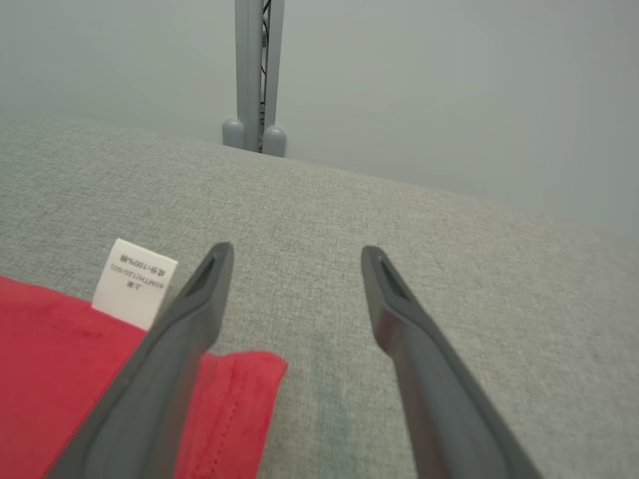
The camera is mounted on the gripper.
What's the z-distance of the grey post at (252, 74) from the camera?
Maybe 49.0 cm.

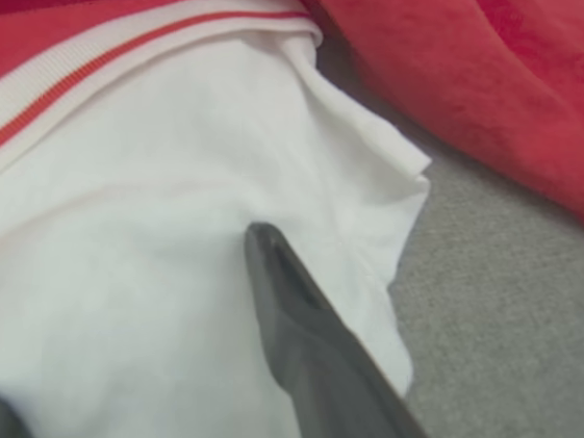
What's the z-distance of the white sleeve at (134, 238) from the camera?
Maybe 9.9 cm.

